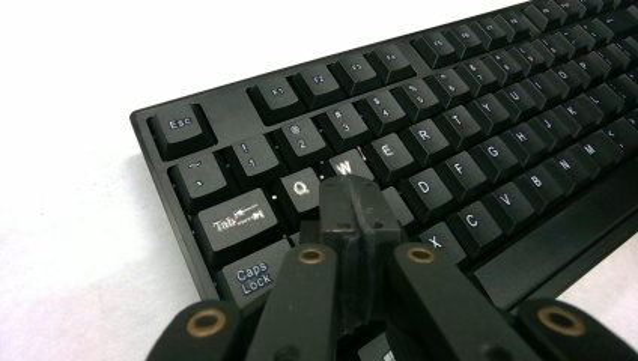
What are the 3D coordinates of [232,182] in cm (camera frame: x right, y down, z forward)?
(-3.0, 0.1, 11.2)

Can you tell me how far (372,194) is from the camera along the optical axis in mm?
88

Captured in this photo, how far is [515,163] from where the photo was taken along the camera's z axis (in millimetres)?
132

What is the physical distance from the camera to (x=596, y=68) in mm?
171

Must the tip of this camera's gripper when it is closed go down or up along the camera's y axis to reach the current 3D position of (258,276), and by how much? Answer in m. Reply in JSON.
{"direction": "down", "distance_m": 0.021}

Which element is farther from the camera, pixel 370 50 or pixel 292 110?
pixel 370 50

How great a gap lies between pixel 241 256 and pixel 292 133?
0.154 ft

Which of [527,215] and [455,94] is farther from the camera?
[455,94]

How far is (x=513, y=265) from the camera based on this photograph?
0.114m

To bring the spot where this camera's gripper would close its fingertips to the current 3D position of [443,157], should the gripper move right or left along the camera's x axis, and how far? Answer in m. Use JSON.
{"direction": "right", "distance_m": 0.041}

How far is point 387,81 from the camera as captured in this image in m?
0.143

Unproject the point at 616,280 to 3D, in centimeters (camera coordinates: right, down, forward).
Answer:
(12.7, 4.3, 13.9)

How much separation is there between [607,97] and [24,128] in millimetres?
262

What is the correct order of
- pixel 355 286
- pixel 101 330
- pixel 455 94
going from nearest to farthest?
pixel 355 286 → pixel 101 330 → pixel 455 94

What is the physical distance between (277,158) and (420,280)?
0.069 meters

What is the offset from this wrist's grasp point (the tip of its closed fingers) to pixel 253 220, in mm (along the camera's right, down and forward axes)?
(-30, 5, -10)

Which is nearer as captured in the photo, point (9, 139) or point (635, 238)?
point (9, 139)

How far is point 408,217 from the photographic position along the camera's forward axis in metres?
0.113

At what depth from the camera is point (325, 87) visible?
0.131 m

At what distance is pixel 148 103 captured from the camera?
0.465 ft

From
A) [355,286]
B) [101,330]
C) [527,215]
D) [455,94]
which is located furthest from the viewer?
[455,94]

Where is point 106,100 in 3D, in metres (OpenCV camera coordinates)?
(-0.091, -0.035, 0.139)

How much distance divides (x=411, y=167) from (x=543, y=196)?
0.055 metres

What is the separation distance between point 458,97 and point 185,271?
13.1cm

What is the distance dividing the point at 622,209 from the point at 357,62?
0.126 meters

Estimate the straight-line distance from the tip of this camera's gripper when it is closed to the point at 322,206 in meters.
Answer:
0.030

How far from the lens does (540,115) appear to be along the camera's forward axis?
148 millimetres
